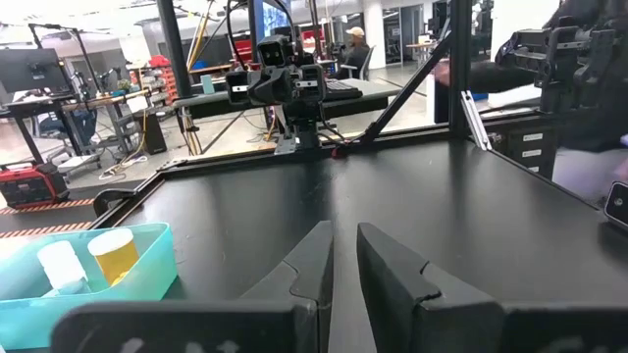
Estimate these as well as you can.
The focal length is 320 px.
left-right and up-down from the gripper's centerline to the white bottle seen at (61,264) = 12.4 inches to the left, 6.6 inches down
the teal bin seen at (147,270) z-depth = 13.4 inches
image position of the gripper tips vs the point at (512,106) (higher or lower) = lower
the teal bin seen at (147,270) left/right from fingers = 7.6 inches to the left
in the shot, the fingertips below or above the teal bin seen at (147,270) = above
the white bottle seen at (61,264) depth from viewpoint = 14.7 inches
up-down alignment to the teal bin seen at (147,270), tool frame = 6.0 inches down
